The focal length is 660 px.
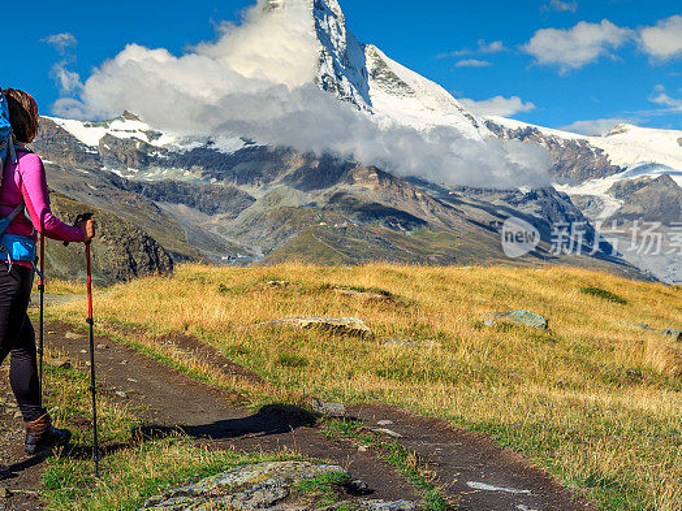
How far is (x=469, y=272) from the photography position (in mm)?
36816

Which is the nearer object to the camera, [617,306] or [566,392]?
[566,392]

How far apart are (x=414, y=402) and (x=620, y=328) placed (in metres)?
16.8

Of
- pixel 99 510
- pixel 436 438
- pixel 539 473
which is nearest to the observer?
pixel 99 510

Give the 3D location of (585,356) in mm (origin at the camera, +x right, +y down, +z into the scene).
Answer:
(6964, 2918, 20043)

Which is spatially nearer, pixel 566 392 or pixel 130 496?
pixel 130 496

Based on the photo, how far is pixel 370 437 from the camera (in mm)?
9780

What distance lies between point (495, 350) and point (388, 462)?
10.8 m

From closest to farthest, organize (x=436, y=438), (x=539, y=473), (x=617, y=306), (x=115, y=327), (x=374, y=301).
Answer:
(x=539, y=473)
(x=436, y=438)
(x=115, y=327)
(x=374, y=301)
(x=617, y=306)

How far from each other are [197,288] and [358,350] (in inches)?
390

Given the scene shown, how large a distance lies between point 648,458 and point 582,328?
1691 centimetres

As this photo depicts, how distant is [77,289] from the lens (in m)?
29.7

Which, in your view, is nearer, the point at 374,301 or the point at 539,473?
the point at 539,473

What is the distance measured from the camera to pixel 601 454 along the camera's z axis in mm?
9137

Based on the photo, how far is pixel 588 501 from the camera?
301 inches

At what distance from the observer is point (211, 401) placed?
38.2ft

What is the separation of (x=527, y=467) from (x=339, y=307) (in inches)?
546

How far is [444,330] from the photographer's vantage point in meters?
20.0

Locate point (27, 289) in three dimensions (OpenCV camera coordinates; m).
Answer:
(-3.58, 0.39, 7.25)

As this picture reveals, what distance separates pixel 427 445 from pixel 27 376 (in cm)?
567

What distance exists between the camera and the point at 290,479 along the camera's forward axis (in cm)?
690

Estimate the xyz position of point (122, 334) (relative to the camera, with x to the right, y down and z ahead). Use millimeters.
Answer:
(-5740, 2102, 16977)

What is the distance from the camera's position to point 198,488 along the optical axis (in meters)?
6.69
